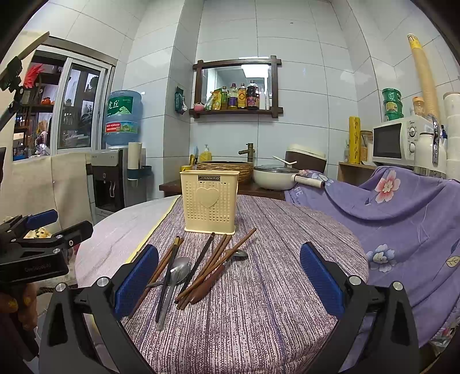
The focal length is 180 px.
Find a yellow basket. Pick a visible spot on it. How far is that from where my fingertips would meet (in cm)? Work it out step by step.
Where the fingertips would meet: pixel (231, 242), depth ≈ 12.9 cm
Yellow basket: pixel (208, 191), depth ≈ 41.8 cm
Forward = object depth - fingertip depth = 41.8 - 12.9 = 28.9 cm
Right of the fingertips ≈ -5.1 cm
Down from the fingertips ≈ -4.3 cm
Distance = √(forward² + right² + down²) = √(28.9² + (-5.1)² + (-4.3)²) = 29.7 cm
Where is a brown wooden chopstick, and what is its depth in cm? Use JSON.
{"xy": [229, 253], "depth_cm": 31.2}
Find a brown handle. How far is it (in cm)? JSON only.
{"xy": [205, 287], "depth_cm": 23.4}
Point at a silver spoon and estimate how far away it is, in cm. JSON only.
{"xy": [181, 265], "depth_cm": 27.4}
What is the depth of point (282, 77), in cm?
119.7
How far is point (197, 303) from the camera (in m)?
0.211
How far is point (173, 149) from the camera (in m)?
1.245
